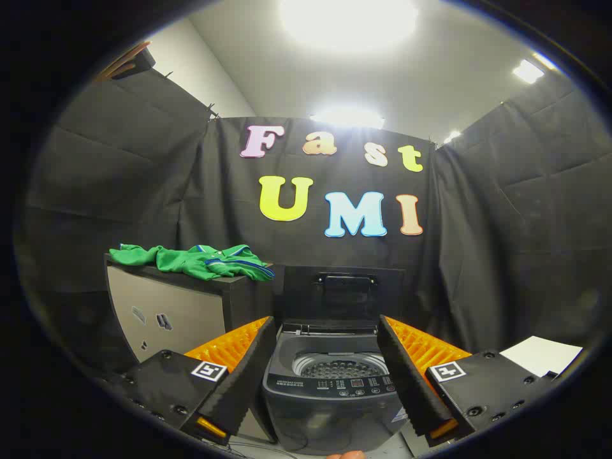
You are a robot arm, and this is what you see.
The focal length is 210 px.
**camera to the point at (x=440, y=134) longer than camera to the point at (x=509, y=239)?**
Yes

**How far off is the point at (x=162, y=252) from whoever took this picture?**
Roughly 32.4 cm

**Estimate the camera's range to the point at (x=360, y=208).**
Roughly 118.6 cm

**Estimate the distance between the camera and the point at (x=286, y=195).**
Roughly 122.9 cm

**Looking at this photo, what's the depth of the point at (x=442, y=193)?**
Roughly 117.9 cm

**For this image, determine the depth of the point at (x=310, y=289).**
Roughly 55.9 cm

